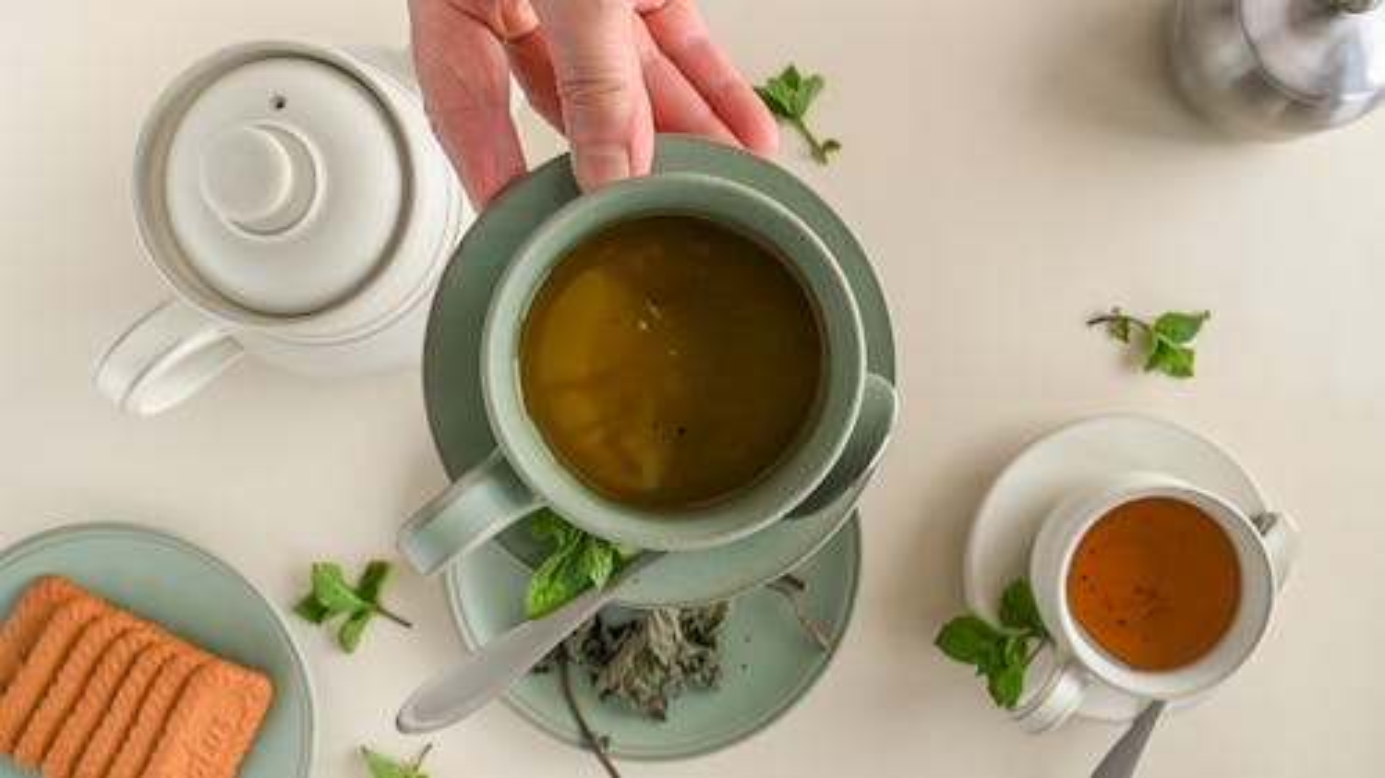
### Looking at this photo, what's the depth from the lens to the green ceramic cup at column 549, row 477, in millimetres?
570 millimetres

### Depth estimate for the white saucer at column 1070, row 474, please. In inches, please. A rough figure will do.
30 inches

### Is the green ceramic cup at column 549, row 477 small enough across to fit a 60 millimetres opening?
No

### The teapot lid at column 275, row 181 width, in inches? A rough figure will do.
3 inches

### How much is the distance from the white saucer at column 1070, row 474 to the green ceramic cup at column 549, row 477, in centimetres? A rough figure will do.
26 centimetres

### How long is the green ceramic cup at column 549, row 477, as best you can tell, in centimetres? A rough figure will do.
14 centimetres

